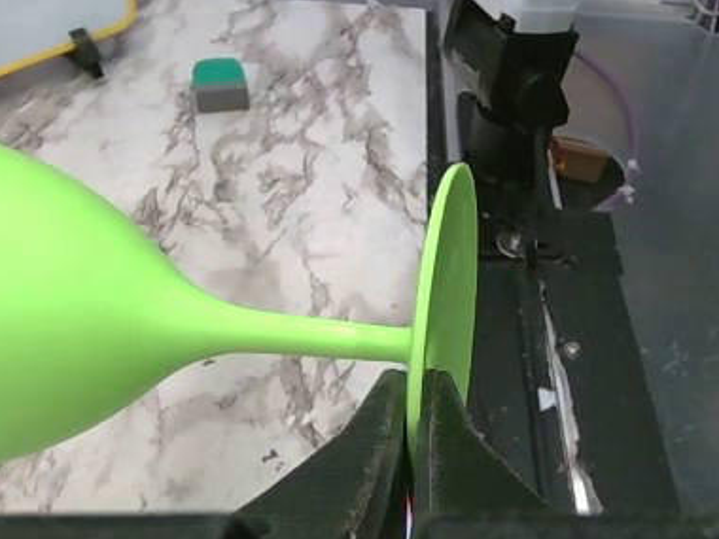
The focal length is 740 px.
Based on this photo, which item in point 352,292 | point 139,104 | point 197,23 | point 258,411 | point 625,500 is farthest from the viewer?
point 197,23

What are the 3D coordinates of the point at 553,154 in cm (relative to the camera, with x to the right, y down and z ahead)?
(16.2, -9.6, 60.5)

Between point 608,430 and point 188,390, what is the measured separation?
26.1cm

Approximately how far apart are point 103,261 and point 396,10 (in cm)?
68.2

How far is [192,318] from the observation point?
0.524 ft

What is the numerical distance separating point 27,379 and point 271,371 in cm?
32.6

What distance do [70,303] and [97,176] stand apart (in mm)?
471

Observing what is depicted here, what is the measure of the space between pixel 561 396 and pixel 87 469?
283 mm

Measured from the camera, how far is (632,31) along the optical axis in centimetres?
75.9

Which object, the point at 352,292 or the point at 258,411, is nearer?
the point at 258,411

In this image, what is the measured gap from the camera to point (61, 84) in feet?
2.220

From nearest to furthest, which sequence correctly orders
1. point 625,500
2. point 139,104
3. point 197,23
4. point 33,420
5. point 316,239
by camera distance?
1. point 33,420
2. point 625,500
3. point 316,239
4. point 139,104
5. point 197,23

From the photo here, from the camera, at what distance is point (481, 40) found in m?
0.487

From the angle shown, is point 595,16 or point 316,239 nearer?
point 316,239

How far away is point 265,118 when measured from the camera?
2.137ft

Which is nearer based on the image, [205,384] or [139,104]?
[205,384]

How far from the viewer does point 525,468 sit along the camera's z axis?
16.94 inches

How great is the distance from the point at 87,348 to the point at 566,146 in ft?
1.693

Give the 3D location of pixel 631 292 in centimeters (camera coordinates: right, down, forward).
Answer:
(19.8, 1.6, 52.1)

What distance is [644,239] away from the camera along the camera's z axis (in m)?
0.558

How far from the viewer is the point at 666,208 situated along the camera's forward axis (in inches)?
22.83

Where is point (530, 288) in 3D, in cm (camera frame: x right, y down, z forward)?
(12.3, 1.3, 52.1)

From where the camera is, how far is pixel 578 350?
0.484m
